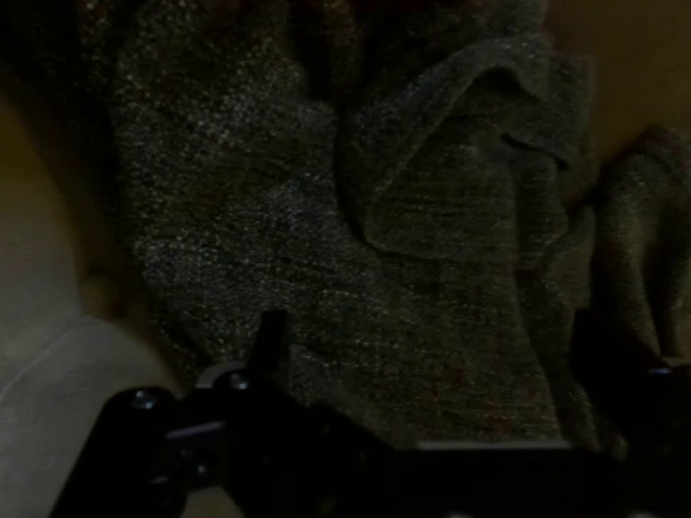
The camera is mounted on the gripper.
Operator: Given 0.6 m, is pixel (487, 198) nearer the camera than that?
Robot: Yes.
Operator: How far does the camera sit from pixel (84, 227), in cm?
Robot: Around 23.0 cm.
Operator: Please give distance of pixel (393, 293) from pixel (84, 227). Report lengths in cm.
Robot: Around 14.2 cm.
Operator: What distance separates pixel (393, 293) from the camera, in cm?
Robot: Around 24.9 cm.
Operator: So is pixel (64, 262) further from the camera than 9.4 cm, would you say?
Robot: Yes.
